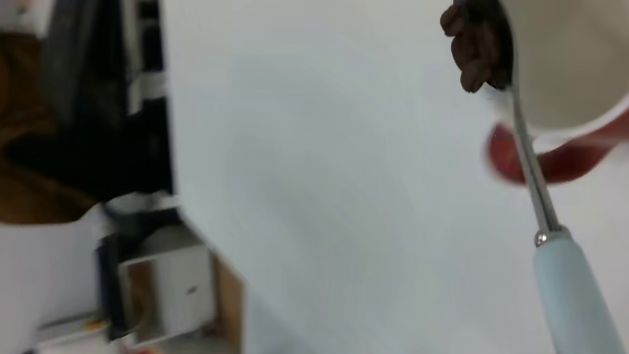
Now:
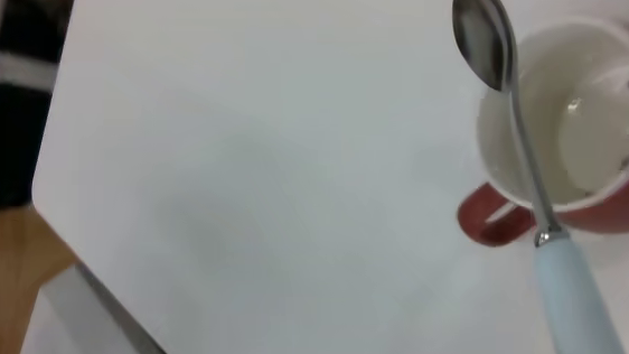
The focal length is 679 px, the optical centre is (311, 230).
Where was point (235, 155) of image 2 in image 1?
[304, 123]
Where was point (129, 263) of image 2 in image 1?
[252, 254]
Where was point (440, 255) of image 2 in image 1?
[523, 197]
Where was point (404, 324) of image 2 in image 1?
[504, 287]
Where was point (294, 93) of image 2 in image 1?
[337, 38]
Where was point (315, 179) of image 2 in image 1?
[378, 132]
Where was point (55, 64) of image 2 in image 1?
hidden
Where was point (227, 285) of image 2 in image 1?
[331, 264]
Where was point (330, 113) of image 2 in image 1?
[375, 51]
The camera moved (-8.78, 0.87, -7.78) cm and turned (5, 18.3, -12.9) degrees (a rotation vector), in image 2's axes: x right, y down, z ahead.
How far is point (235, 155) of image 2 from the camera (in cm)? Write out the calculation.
Match in image 1: (304, 123)
Lens distortion: small
Corrected for the turn = (304, 123) rotated by (-5, -18.3, 12.9) degrees = (101, 155)
Shift in x = 101 - 235 = -134 px
Pixels from centre = 101 - 311 = -210 px
Depth = (focal length · move right - pixels from centre · move ahead) / shift = (679 · (-8.78) - (-210) · (-7.78)) / (-134) = (-5961.62 - 1633.8) / (-134) = -7595.42 / (-134) = 56.7 cm
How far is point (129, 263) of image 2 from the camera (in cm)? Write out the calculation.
Match in image 1: (252, 254)
Lens distortion: small
Corrected for the turn = (252, 254) rotated by (-5, -18.3, 12.9) degrees = (8, 277)
Shift in x = 8 - 129 = -121 px
Pixels from centre = 8 - 311 = -303 px
Depth = (focal length · move right - pixels from centre · move ahead) / shift = (679 · (-8.78) - (-303) · (-7.78)) / (-121) = (-5961.62 - 2357.34) / (-121) = -8318.96 / (-121) = 68.8 cm
